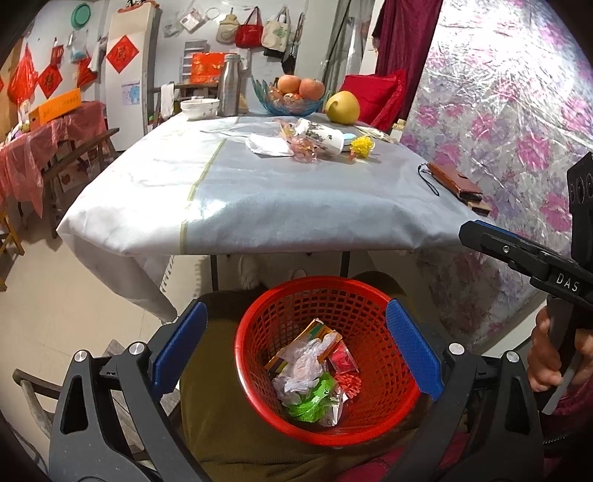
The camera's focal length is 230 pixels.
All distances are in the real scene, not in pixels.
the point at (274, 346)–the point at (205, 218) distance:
19.6 centimeters
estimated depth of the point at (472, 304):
51.3 centimeters
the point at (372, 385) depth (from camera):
25.1 centimeters
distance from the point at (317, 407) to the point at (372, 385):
8.2 centimeters
